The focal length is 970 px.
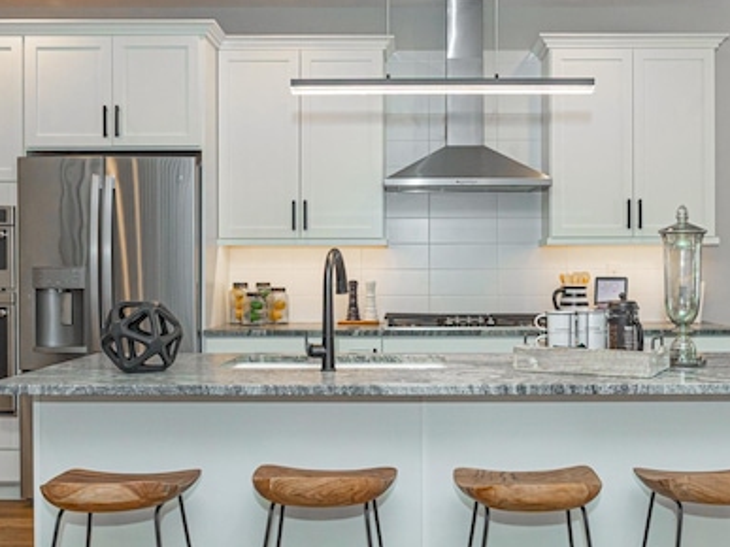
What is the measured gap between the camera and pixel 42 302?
483 cm

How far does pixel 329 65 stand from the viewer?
5.14 metres

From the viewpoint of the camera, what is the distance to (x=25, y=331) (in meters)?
4.90

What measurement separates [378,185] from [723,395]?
106 inches

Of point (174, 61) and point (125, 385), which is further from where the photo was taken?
point (174, 61)

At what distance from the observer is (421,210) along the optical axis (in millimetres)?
5440

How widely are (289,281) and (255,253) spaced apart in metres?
0.24

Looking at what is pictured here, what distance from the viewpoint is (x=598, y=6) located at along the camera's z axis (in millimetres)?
5394

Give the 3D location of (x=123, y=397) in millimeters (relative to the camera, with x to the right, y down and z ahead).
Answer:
(-658, 339, 2691)

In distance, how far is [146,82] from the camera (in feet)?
16.4

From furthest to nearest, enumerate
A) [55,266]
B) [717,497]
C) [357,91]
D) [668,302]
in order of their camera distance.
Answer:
1. [55,266]
2. [357,91]
3. [668,302]
4. [717,497]

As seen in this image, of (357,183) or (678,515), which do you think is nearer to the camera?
(678,515)

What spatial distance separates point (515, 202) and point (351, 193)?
0.95 metres

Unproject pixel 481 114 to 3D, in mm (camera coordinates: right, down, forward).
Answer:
(629, -853, 5215)

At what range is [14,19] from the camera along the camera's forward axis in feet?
17.2

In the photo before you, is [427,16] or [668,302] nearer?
[668,302]

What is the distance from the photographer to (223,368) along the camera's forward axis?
3.13 m

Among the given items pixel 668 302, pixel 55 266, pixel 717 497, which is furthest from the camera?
pixel 55 266

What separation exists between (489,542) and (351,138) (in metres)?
2.79

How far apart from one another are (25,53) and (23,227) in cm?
88

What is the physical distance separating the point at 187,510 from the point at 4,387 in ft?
2.07

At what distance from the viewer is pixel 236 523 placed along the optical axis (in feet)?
9.45

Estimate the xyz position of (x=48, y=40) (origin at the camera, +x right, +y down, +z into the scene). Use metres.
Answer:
(-1.58, -1.16, 5.03)
